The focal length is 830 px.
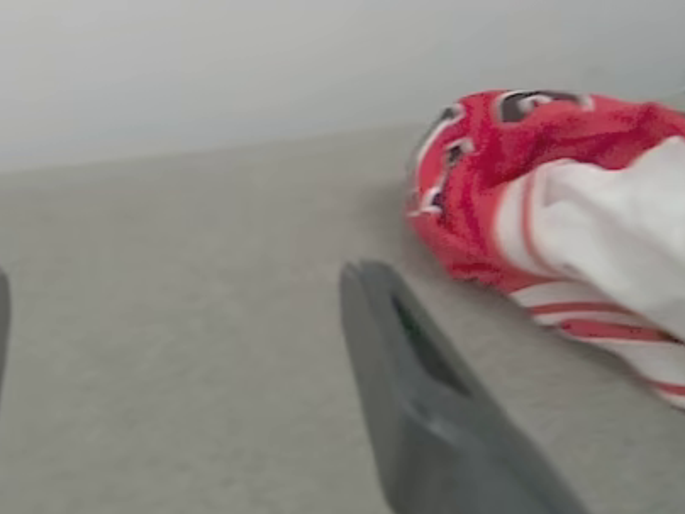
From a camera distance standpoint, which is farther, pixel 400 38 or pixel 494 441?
pixel 400 38

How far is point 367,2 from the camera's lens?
2.139ft

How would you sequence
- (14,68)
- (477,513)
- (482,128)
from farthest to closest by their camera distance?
(14,68) → (482,128) → (477,513)

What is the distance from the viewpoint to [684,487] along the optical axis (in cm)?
29.2

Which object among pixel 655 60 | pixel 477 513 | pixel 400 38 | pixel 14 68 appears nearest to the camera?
pixel 477 513

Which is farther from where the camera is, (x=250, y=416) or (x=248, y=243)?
(x=248, y=243)

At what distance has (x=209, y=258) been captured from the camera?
37.3 centimetres

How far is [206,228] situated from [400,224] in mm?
91

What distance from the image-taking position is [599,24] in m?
0.776

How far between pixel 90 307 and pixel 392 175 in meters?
0.182

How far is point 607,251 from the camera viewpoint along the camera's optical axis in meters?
0.311

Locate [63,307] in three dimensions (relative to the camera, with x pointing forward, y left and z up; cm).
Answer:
(33.6, 11.4, -2.2)

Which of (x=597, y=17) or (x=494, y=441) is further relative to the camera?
(x=597, y=17)

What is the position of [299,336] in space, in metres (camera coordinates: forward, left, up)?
(0.330, 0.018, -0.031)

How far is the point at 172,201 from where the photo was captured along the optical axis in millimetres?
417

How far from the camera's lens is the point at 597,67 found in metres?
0.800

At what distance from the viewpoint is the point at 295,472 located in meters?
0.277

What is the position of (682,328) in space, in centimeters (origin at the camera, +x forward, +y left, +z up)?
(30.4, -10.9, -2.2)

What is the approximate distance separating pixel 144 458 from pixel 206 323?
71 millimetres

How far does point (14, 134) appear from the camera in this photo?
568 mm

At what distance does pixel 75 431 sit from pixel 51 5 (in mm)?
358

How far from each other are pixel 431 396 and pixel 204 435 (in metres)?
0.212

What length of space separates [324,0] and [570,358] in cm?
38.9
